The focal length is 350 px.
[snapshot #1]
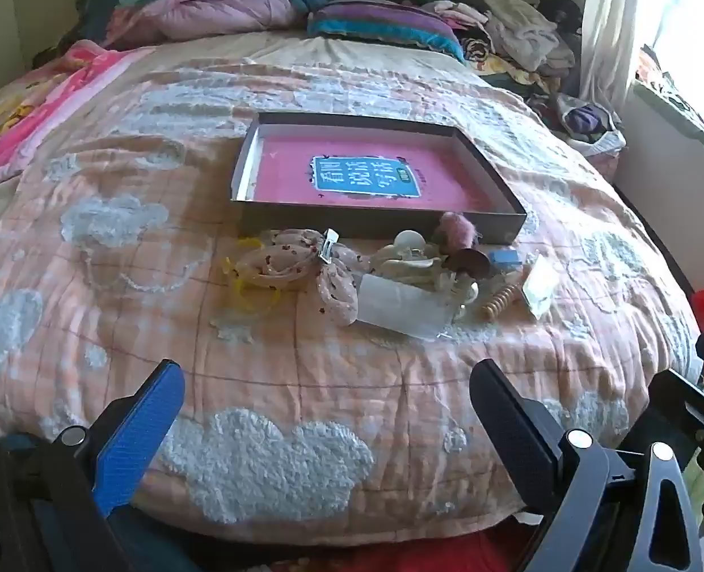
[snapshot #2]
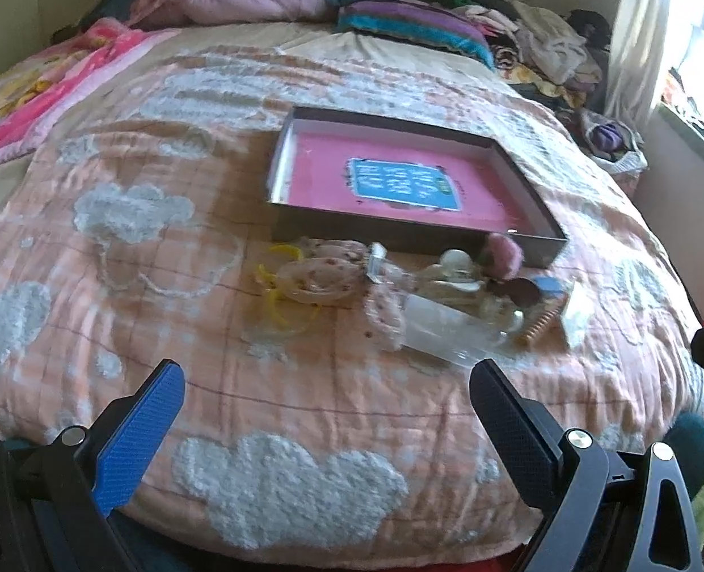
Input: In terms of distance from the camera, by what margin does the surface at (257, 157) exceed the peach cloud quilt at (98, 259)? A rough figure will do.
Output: 125 millimeters
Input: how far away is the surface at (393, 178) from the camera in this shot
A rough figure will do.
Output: 387 millimeters
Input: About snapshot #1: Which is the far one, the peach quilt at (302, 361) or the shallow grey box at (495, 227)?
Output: the shallow grey box
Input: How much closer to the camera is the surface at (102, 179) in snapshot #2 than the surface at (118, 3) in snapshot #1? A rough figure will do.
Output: 437 millimeters
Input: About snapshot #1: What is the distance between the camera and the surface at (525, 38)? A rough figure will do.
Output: 1303 millimeters
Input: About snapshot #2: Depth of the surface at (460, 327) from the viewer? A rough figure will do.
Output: 257 millimeters
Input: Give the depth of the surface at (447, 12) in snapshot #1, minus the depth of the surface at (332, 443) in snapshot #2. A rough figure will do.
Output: 1074 millimeters
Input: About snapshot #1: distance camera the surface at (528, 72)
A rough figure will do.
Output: 1451 millimeters
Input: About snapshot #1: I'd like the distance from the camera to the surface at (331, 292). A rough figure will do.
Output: 248 millimeters
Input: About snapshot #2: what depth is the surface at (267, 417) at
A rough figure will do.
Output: 211 millimeters
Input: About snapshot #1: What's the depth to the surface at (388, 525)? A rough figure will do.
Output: 230 millimeters
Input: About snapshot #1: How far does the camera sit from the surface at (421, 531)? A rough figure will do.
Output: 240 millimeters
